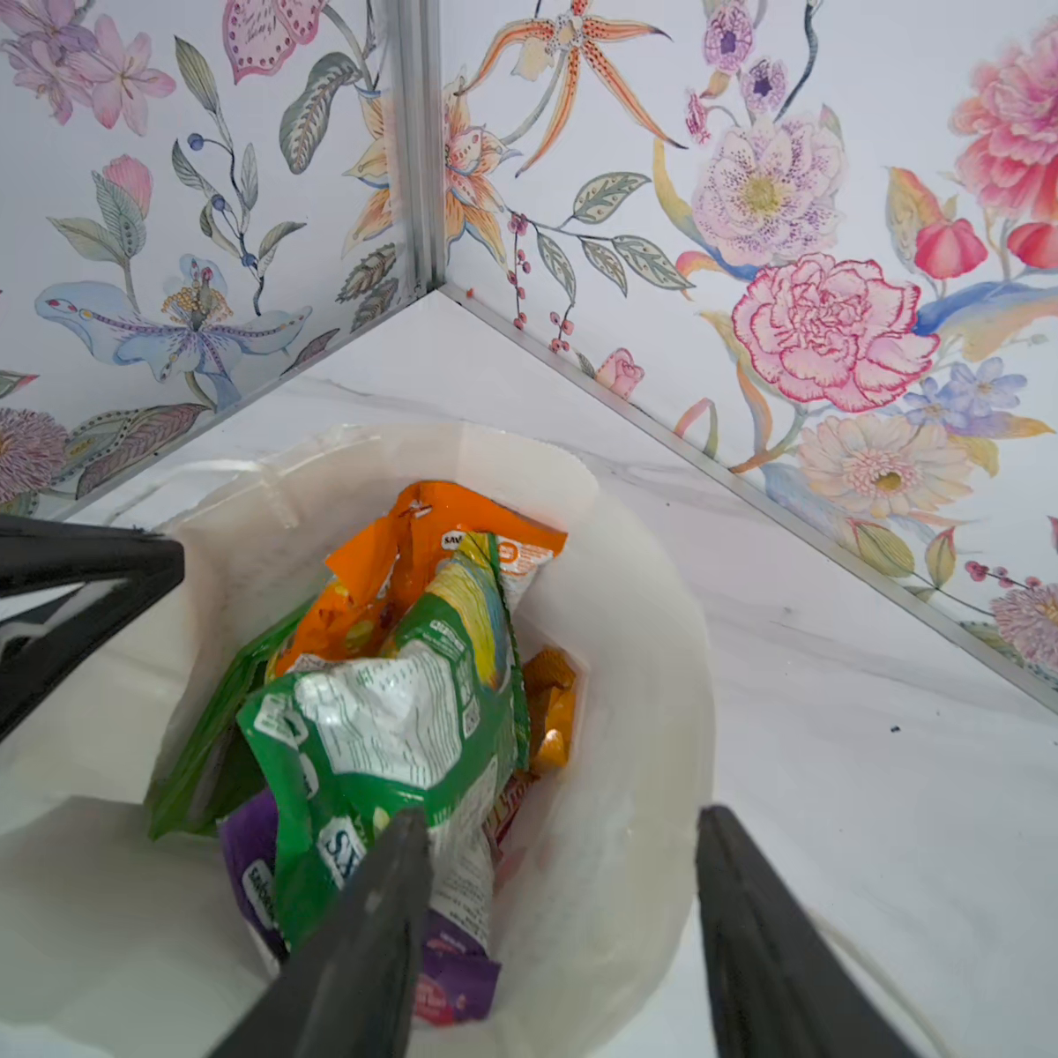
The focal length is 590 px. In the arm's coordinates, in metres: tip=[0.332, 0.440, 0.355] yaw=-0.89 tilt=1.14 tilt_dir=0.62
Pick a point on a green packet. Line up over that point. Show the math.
Green packet: pixel (376, 736)
Where the gripper would land: (489, 965)
Offset right in the picture ≈ -0.051 m
Offset up in the picture ≈ 0.049 m
Picture right, in the arm's axes = (cos(yaw), sin(yaw)) = (cos(-0.89), sin(-0.89)) = (0.629, -0.777)
Picture up, in the arm's axes = (-sin(yaw), cos(yaw)) = (0.777, 0.629)
Move = offset right × picture right + offset up × picture up = -0.051 × (0.629, -0.777) + 0.049 × (0.777, 0.629) = (0.006, 0.070) m
Target = tip + move = (0.332, 0.440) + (0.006, 0.070) = (0.338, 0.510) m
Length of the move = √(0.006² + 0.070²) = 0.070 m
Lined up already (within 0.02 m)? 0.070 ≥ 0.02, so no
